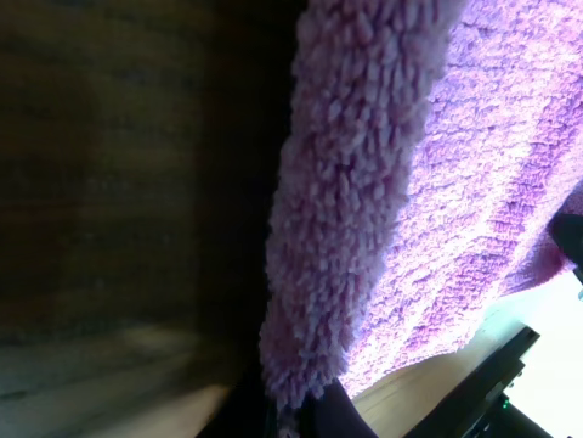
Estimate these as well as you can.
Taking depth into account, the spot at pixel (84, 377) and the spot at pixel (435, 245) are one hundred six millimetres apart.
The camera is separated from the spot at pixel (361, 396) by one hundred sixty-nine millimetres.
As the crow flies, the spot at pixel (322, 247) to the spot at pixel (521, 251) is one hundred sixty-three millimetres.
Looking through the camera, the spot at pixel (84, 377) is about sixty-two millimetres away.
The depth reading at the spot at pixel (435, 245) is one hundred twenty-nine millimetres.
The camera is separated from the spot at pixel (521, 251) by one hundred ninety-two millimetres.
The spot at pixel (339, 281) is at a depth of seventy-five millimetres.
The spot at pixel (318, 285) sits seventy-two millimetres from the camera.
